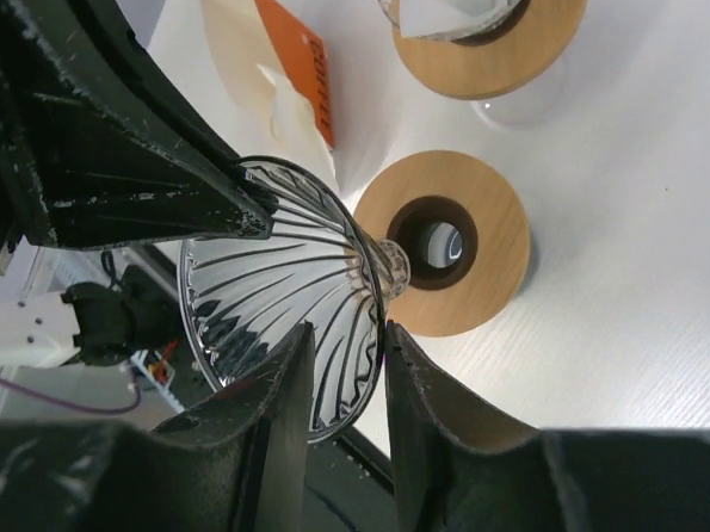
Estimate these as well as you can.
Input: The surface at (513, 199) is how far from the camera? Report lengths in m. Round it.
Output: 0.27 meters
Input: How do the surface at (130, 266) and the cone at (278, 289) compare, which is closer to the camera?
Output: the cone at (278, 289)
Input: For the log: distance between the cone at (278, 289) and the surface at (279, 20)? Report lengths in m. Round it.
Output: 0.32 meters
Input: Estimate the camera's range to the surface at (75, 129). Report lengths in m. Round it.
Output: 0.15 meters
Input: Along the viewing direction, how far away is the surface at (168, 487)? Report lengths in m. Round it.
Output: 0.04 meters
